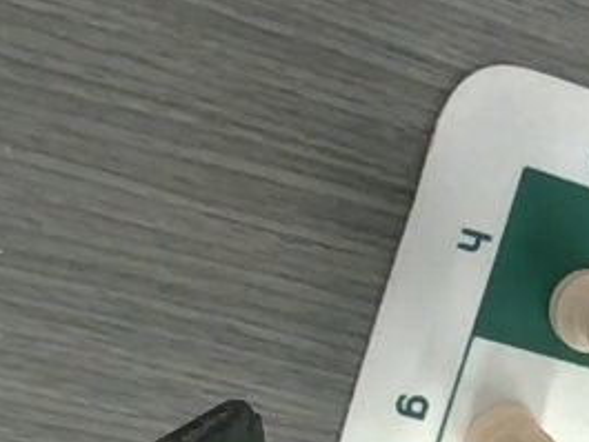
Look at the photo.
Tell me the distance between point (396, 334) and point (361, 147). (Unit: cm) 3.9 cm
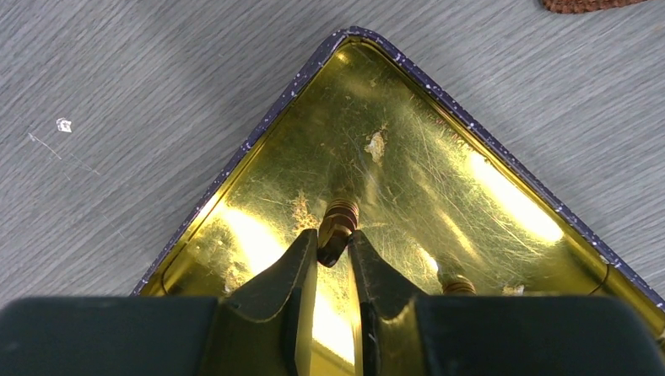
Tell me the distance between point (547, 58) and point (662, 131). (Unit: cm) 6.1 cm
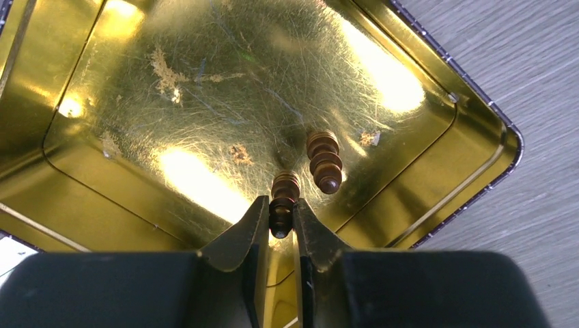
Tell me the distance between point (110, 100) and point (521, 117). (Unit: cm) 21.7 cm
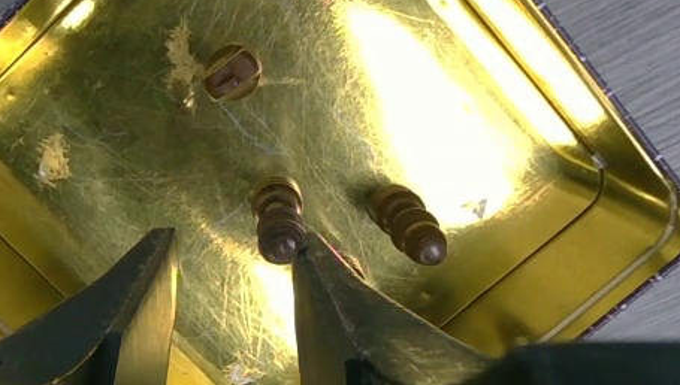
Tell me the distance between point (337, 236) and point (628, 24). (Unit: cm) 12.0 cm
